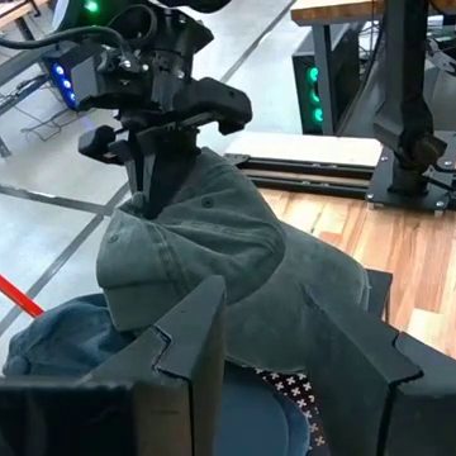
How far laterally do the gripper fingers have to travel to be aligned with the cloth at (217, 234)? 17 mm left.
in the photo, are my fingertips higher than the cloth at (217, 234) No.
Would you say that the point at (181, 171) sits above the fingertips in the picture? Yes.
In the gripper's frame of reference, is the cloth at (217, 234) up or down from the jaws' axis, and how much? 66 mm down.
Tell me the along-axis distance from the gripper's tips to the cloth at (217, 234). 230 mm.
